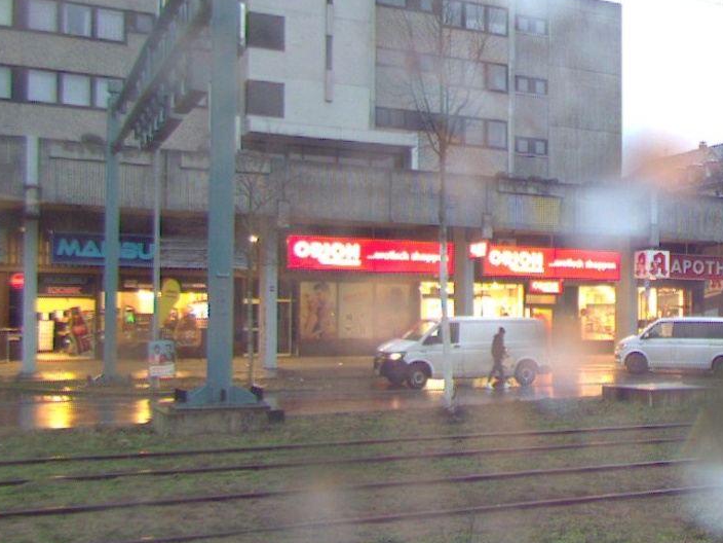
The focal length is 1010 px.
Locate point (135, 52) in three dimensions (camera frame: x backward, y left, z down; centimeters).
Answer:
(-2272, 451, -433)

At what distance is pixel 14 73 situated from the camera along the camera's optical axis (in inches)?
1757

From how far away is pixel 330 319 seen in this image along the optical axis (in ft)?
137

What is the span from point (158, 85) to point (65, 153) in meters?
12.0

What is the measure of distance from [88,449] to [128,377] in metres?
17.3

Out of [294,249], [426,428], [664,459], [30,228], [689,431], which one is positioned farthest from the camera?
[294,249]

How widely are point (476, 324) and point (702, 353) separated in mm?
8883

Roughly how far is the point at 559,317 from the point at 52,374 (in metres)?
23.1

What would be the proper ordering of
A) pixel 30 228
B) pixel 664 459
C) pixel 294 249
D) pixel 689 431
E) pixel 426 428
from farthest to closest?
pixel 294 249 → pixel 30 228 → pixel 426 428 → pixel 689 431 → pixel 664 459

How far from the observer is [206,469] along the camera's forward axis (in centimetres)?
950

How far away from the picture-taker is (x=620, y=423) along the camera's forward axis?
1272 cm

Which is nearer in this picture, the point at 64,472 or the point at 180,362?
the point at 64,472

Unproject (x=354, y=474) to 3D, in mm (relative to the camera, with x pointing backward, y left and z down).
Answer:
(-8977, 36, 1700)

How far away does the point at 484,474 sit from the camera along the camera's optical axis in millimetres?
8733

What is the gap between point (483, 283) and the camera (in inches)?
2104

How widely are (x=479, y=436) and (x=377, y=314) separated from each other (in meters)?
30.8

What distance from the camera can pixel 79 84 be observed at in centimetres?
4550

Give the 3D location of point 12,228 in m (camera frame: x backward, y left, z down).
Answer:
(-38.68, 11.68, -1.36)

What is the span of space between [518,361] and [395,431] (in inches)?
696

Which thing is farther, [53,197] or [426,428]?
[53,197]

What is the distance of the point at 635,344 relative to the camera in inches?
1335

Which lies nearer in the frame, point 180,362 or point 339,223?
point 180,362

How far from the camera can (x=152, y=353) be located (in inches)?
1079
